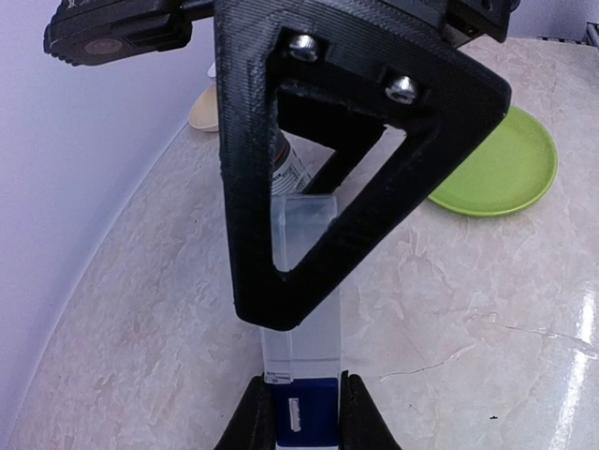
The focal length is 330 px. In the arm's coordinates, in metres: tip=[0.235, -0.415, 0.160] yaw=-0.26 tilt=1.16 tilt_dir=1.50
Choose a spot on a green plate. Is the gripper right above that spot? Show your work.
Green plate: at (510, 171)
Spot straight below the gripper: (304, 389)
Offset right in the picture ≈ 0.151 m
Offset up in the picture ≈ 0.180 m
Picture right, in the arm's axes = (cos(yaw), sin(yaw)) = (cos(-0.26), sin(-0.26)) = (0.966, -0.257)
Picture up, in the arm's axes = (-sin(yaw), cos(yaw)) = (0.257, 0.966)
Move = offset right · picture right + offset up · picture up = 0.151 · (0.966, -0.257) + 0.180 · (0.257, 0.966) = (0.192, 0.135) m
Target = tip + move = (0.235, -0.415) + (0.192, 0.135) = (0.427, -0.280) m
Distance to move = √(0.192² + 0.135²) = 0.235 m
Lined up (within 0.02 m)? 0.235 ≥ 0.02, so no
